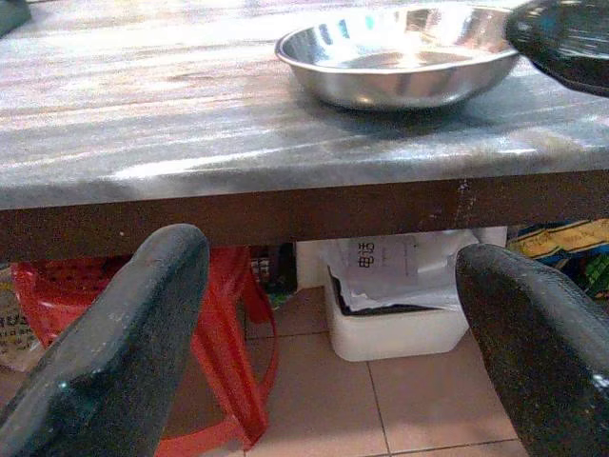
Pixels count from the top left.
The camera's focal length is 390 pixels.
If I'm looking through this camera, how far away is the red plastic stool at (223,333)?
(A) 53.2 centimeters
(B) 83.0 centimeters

A

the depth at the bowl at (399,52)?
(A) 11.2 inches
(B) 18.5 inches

A

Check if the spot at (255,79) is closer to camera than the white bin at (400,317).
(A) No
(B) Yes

B

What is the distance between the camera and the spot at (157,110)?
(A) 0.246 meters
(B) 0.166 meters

A

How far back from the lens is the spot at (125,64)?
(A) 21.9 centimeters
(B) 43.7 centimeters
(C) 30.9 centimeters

C

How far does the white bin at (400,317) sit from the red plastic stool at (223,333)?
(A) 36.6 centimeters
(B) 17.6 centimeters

A

